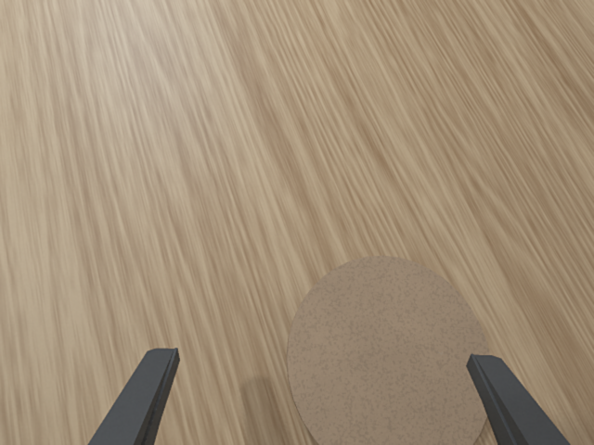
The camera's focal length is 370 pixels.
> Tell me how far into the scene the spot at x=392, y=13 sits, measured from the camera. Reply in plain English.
Estimated at 22.5 cm.
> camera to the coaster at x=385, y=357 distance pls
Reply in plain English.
That's 15.0 cm.
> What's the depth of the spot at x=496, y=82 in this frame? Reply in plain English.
21.7 cm from the camera.
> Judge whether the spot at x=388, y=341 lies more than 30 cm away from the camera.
No
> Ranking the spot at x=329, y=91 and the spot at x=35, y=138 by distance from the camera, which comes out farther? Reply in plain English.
The spot at x=329, y=91 is farther.
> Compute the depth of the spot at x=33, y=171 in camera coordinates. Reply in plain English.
16.0 cm, roughly.
